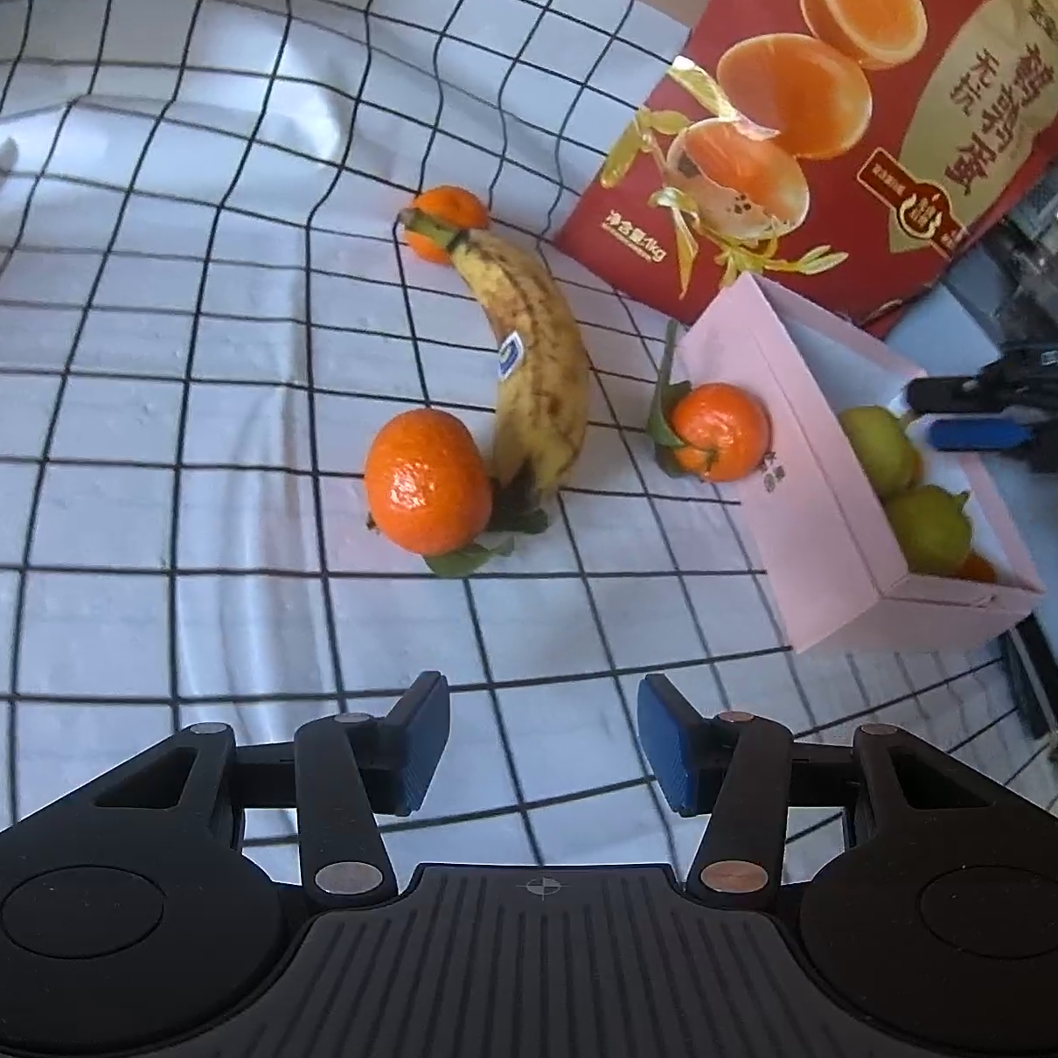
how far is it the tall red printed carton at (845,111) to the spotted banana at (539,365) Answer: about 237 millimetres
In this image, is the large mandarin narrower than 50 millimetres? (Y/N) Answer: Y
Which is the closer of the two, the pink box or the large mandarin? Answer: the large mandarin
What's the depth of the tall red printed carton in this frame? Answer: about 275 millimetres
